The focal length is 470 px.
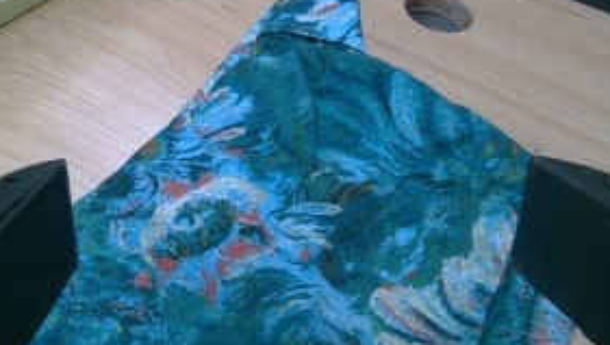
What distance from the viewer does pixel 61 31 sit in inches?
11.13

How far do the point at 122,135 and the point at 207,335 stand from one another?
4.85 inches

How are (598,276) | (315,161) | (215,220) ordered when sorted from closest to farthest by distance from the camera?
(598,276)
(215,220)
(315,161)

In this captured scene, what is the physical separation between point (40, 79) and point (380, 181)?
0.659 feet

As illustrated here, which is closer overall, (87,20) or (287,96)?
(287,96)

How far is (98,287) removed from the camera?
0.551 ft

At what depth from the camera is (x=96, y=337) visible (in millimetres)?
163

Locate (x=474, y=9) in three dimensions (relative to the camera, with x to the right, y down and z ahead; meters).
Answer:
(0.124, -0.121, 0.360)

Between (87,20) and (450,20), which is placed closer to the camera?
(87,20)

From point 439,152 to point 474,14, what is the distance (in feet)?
0.60

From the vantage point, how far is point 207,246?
197 millimetres

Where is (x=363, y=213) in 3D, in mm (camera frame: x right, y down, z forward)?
(25, 18, 215)

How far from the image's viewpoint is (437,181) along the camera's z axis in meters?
0.22

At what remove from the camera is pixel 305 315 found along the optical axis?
18.6 centimetres

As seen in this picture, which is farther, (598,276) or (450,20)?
(450,20)

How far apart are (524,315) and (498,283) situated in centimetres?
1.5

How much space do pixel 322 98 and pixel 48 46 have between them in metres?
0.18

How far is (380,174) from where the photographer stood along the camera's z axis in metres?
0.22

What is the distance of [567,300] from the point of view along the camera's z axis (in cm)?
8.4

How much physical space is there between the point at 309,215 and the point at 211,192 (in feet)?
0.15

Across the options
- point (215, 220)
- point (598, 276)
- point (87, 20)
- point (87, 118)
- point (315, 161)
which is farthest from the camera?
point (87, 20)

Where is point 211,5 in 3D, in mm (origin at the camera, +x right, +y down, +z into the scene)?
(-66, -118, 321)

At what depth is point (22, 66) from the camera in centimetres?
26.1
